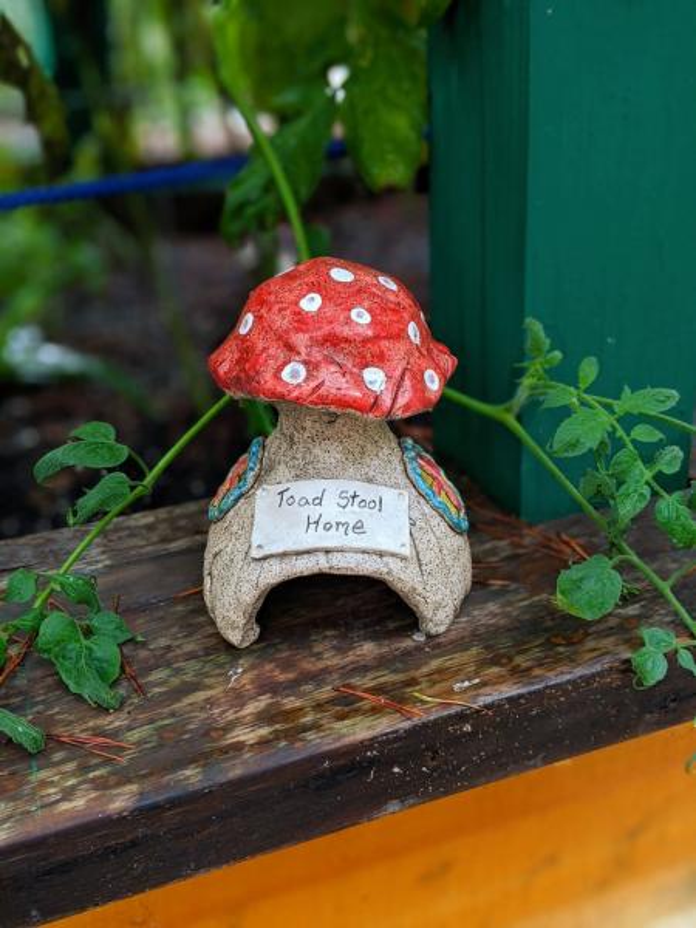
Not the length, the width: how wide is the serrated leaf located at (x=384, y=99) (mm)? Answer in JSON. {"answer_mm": 54}
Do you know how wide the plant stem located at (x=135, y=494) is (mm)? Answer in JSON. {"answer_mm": 5}
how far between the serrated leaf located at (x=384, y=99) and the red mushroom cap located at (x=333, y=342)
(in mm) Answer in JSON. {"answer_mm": 313}
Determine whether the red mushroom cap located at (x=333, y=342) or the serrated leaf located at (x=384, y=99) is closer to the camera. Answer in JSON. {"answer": "red mushroom cap"}
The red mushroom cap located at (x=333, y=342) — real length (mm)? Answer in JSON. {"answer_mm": 114}
